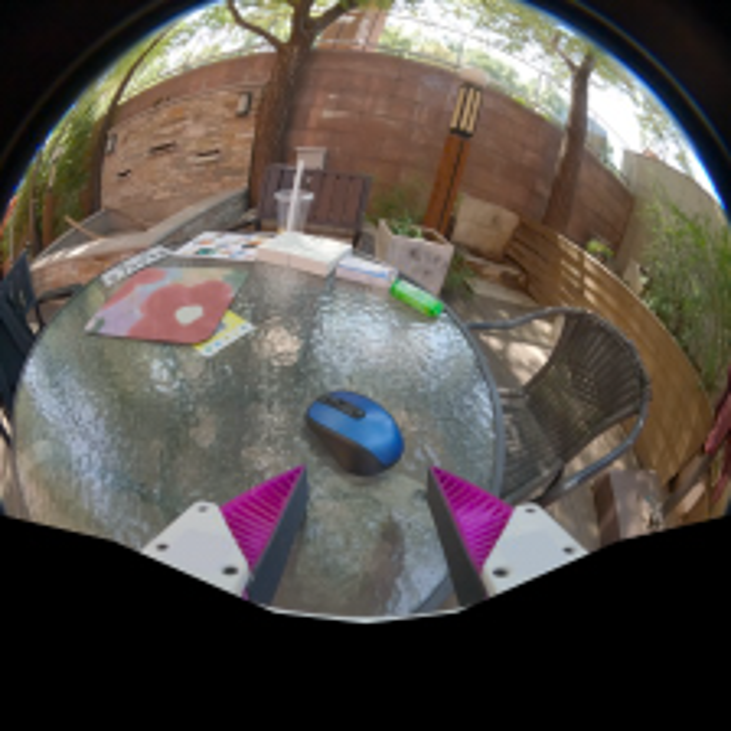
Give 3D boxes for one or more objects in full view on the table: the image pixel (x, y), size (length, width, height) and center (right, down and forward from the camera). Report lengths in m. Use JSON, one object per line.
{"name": "blue computer mouse", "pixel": [357, 432], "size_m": [0.087, 0.051, 0.030], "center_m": [-0.010, 0.058, 0.242]}

